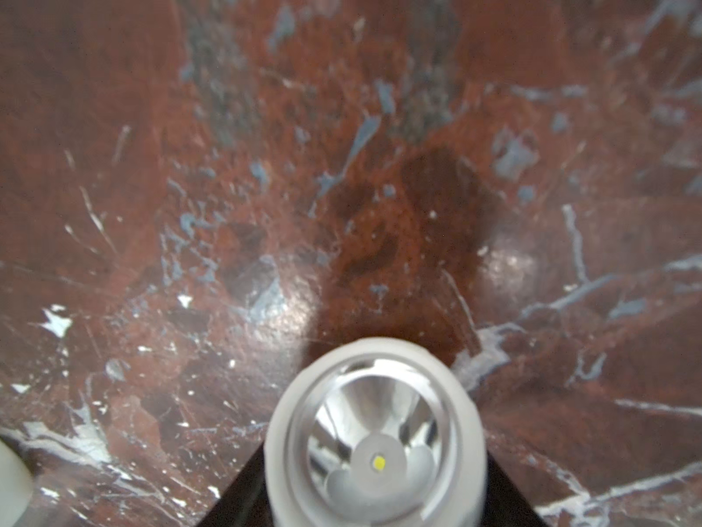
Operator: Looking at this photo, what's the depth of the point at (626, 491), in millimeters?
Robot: Along the camera's viewing axis, the point at (626, 491) is 102 millimeters out.
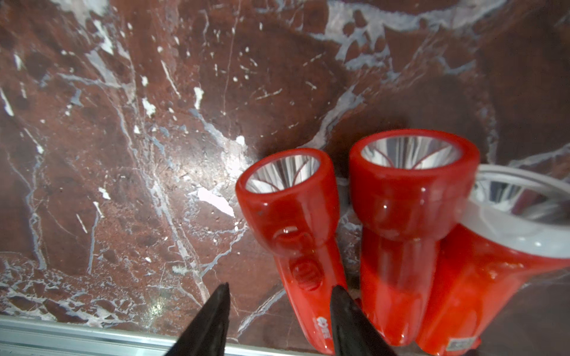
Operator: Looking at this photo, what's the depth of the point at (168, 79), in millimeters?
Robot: Along the camera's viewing axis, the point at (168, 79) is 101 millimeters out.
